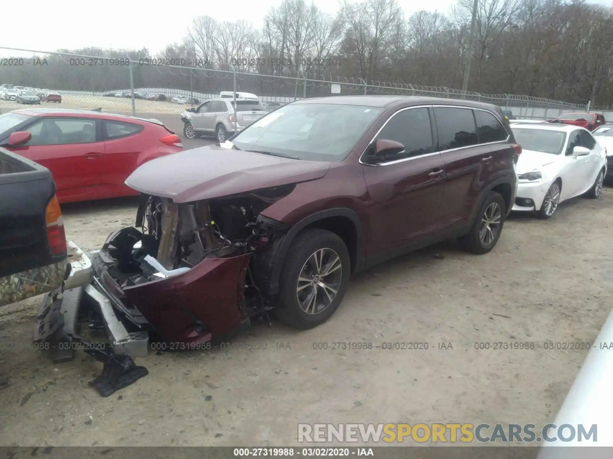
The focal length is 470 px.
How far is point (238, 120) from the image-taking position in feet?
44.0

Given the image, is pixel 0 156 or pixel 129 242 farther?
pixel 129 242

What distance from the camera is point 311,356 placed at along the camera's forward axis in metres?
3.60

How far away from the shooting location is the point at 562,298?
16.1 ft

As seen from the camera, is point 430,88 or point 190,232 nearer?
point 190,232

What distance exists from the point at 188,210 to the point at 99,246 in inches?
104

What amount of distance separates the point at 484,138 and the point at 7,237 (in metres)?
5.02

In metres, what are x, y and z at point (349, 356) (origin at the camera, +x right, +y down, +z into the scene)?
(0.33, 0.98, 3.62)

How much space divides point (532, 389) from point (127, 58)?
1006 centimetres

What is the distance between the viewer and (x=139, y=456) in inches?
101

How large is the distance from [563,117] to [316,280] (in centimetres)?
2190

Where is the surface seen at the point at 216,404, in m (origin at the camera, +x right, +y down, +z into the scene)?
(-0.58, 1.13, 3.01)

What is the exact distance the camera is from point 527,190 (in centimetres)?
778

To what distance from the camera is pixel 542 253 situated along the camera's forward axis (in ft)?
20.9

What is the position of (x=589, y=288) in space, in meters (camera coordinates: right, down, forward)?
(3.16, 0.66, 5.23)

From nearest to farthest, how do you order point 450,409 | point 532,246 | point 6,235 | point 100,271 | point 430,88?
point 6,235 < point 450,409 < point 100,271 < point 532,246 < point 430,88

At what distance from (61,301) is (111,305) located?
16.9 inches

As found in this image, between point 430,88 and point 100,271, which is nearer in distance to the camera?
point 100,271

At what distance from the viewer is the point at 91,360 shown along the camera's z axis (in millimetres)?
3387

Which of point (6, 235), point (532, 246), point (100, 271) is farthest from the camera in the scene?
point (532, 246)

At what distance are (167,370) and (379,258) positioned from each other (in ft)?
6.90

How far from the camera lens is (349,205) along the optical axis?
3.91 m

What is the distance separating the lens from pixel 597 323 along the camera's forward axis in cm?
439
